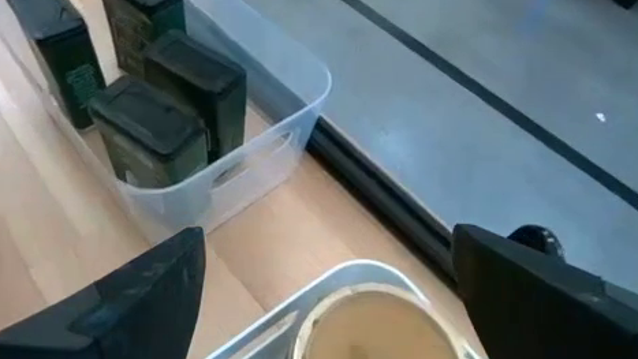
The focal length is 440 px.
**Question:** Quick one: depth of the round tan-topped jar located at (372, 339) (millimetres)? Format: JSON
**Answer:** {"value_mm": 151}

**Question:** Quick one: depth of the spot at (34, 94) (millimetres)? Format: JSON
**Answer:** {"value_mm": 323}

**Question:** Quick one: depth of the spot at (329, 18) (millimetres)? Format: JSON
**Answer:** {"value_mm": 1900}

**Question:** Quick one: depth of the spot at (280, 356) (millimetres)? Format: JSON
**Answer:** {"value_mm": 236}

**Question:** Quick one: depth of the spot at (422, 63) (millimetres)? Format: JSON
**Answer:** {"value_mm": 1821}

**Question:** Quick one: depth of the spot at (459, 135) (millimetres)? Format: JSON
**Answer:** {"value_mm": 1619}

